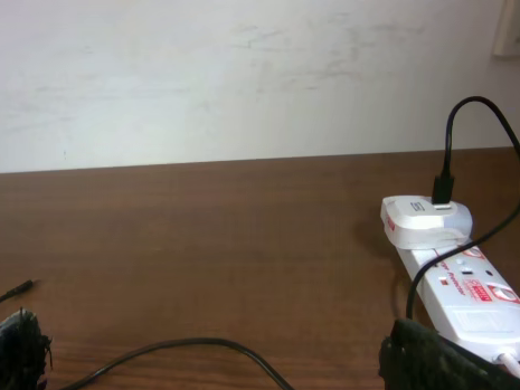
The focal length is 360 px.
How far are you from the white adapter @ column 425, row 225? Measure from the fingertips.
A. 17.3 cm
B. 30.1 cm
B
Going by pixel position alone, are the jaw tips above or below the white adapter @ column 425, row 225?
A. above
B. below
B
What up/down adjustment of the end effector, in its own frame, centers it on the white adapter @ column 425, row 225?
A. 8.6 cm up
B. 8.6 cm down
B
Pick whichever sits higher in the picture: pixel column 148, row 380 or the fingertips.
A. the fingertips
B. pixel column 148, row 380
A
